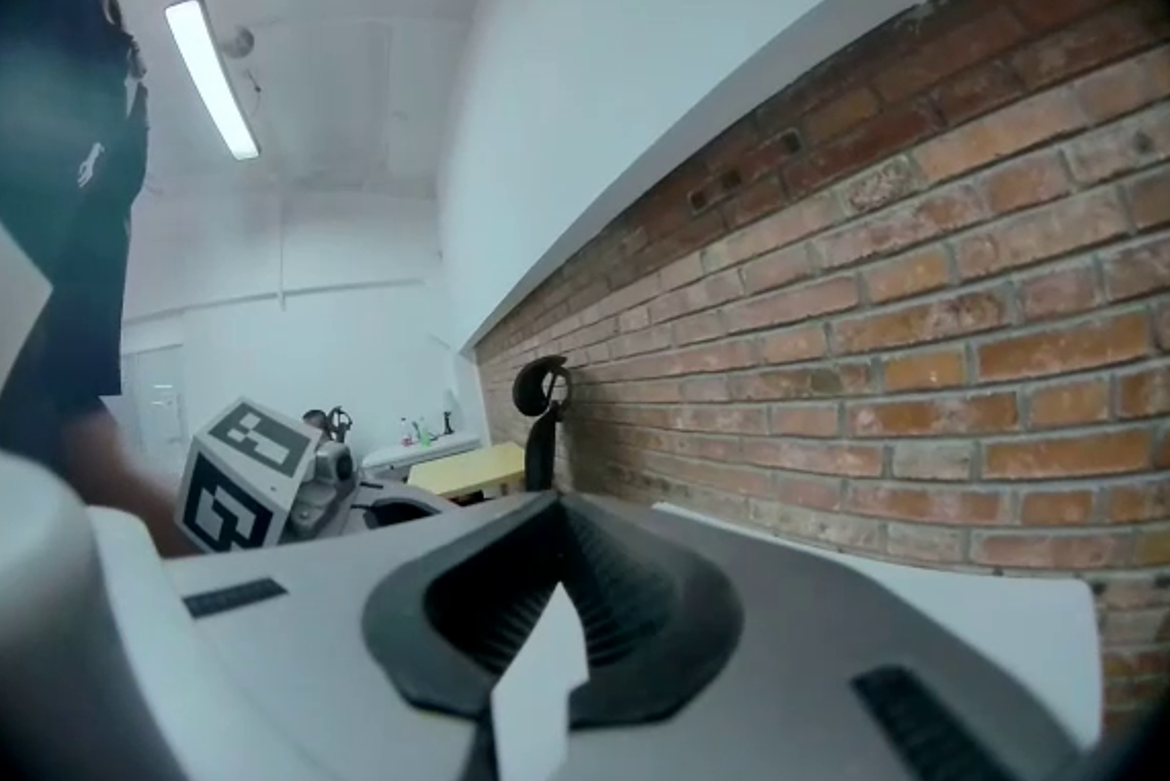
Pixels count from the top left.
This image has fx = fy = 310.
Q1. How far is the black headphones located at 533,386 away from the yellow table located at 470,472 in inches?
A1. 28.0

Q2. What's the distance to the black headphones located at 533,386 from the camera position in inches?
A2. 32.2

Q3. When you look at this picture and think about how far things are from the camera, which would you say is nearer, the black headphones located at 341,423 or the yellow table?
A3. yellow table

